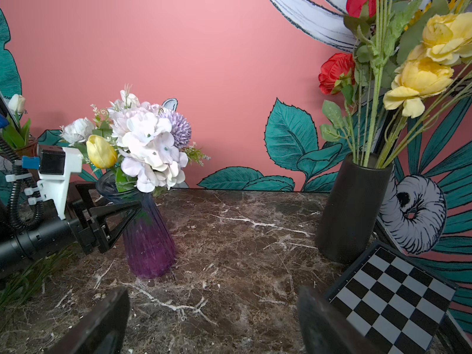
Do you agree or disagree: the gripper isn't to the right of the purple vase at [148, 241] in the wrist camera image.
Disagree.

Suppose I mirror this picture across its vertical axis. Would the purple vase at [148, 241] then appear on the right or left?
Right.

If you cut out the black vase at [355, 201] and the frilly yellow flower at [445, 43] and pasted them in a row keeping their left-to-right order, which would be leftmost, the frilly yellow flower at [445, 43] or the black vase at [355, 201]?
The black vase.

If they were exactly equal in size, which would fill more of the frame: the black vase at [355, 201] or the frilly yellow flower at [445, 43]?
The frilly yellow flower.

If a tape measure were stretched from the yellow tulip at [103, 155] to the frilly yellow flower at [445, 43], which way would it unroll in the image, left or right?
Right.

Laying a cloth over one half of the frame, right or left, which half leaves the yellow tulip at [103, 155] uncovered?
Right.

